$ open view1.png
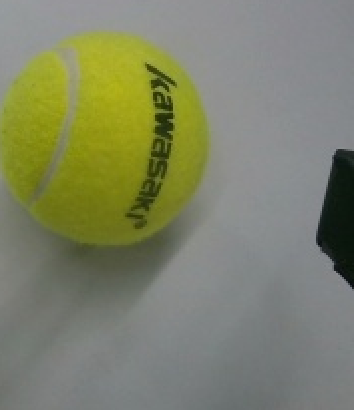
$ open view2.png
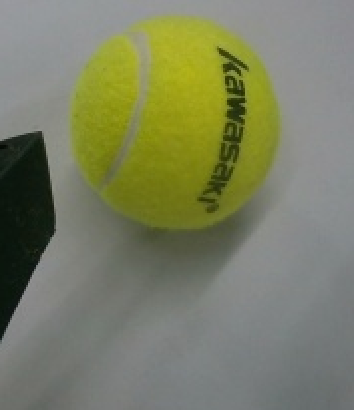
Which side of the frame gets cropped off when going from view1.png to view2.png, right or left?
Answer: Right.
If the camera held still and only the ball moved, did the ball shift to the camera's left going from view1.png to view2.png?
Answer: No.
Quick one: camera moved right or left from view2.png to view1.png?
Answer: Right.
